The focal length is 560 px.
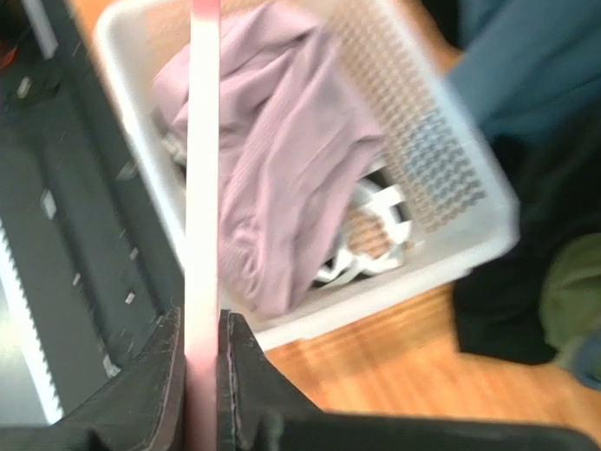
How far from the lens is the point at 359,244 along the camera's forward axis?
560 mm

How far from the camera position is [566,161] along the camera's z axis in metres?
0.37

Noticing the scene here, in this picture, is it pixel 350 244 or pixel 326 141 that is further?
pixel 350 244

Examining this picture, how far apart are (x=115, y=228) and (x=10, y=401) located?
19.1 centimetres

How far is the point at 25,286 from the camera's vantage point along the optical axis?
1.647 feet

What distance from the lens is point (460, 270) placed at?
1.513 feet

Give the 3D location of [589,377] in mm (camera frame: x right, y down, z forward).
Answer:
(180, 97, 385)

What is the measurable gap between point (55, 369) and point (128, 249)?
13.4cm

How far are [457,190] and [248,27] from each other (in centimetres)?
23.0

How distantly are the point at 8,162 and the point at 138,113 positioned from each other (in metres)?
0.17

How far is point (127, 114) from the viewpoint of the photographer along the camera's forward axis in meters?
0.47

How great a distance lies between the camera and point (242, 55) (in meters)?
0.50

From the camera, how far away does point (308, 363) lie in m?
0.52

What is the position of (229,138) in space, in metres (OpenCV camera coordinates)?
(-0.063, -0.076, 0.491)

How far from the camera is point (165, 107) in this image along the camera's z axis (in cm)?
50.8

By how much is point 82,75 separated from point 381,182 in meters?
0.34

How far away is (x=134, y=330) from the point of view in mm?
508

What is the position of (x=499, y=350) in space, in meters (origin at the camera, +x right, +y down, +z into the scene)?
(0.176, 0.114, 0.536)

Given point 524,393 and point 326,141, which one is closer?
point 326,141

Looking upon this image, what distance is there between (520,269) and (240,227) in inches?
9.58
